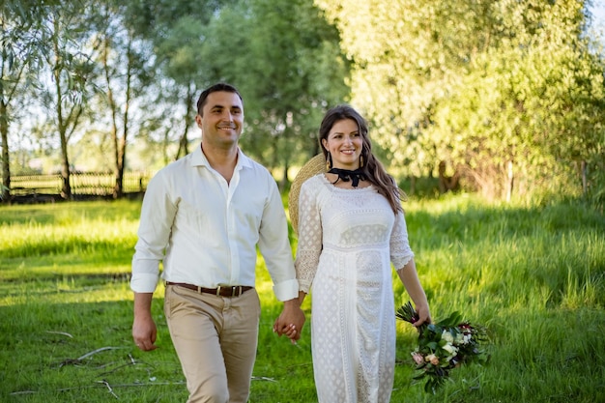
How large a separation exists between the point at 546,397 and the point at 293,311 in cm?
230

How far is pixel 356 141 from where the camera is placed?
4137mm

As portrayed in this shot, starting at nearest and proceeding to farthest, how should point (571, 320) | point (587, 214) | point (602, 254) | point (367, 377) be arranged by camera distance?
point (367, 377)
point (571, 320)
point (602, 254)
point (587, 214)

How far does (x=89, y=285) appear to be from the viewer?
1089cm

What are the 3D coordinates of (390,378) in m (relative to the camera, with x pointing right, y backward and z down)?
(0.45, -4.04, 0.90)

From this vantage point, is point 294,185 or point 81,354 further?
point 81,354

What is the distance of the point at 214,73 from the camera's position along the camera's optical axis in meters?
27.1

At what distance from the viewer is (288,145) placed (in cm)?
2823

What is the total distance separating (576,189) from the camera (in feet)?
42.8

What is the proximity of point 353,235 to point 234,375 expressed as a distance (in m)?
0.93

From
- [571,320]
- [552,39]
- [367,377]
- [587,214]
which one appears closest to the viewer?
[367,377]

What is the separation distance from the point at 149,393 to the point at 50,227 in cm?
864

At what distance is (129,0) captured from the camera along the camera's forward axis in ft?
78.8

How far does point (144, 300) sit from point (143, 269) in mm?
149

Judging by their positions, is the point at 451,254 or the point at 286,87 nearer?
the point at 451,254

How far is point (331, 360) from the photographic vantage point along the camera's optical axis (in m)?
3.97

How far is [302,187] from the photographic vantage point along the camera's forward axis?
422 centimetres

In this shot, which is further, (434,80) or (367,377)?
(434,80)

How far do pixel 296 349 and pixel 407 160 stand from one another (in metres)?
14.8

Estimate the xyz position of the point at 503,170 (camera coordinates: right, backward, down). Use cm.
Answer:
(420, -1664, -65)

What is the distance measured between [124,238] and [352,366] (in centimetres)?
1047

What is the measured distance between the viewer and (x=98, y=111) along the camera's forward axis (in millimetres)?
23172

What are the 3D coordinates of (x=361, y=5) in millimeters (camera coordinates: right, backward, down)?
(1300, -17359, -4291)
